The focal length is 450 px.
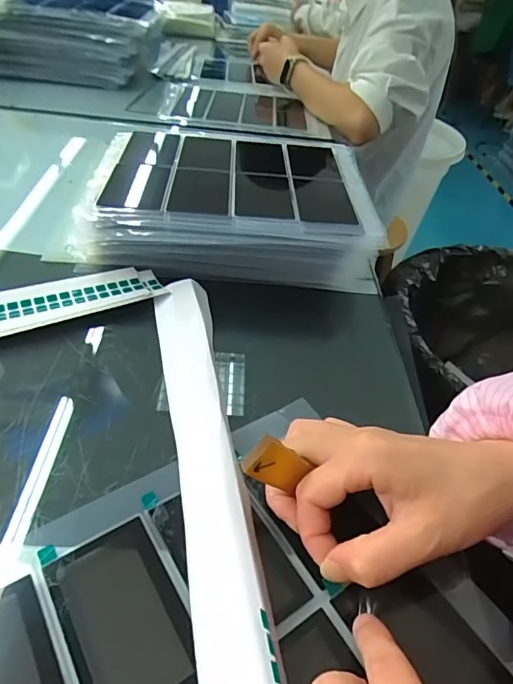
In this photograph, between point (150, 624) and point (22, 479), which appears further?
point (22, 479)

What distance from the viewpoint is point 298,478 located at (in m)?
0.243

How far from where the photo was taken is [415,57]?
2.442 feet

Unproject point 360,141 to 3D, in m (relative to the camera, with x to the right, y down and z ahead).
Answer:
(0.175, -0.340, 0.771)

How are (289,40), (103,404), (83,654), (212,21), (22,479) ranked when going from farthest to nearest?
(212,21)
(289,40)
(103,404)
(22,479)
(83,654)

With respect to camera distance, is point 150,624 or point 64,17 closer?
point 150,624

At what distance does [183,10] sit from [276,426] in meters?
1.435

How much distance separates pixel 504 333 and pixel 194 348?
85.6 centimetres

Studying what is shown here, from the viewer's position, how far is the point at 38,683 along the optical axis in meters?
0.197

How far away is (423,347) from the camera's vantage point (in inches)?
26.39

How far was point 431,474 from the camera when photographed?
218 mm

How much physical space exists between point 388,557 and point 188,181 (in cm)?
38.3

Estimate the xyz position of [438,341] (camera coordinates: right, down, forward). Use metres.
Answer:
(0.403, -0.002, 1.005)

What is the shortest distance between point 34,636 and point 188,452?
0.407ft

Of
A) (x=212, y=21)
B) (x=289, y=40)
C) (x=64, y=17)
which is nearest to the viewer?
(x=64, y=17)

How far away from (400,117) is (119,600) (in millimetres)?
801

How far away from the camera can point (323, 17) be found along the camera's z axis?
1.822 m

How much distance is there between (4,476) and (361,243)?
1.018ft

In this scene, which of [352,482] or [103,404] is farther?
[103,404]

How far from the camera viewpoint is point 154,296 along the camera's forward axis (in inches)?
15.36

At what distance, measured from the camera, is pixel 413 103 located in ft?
2.507

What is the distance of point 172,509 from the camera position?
0.259 meters

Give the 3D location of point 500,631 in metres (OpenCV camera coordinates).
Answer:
(0.124, 0.147, 0.231)
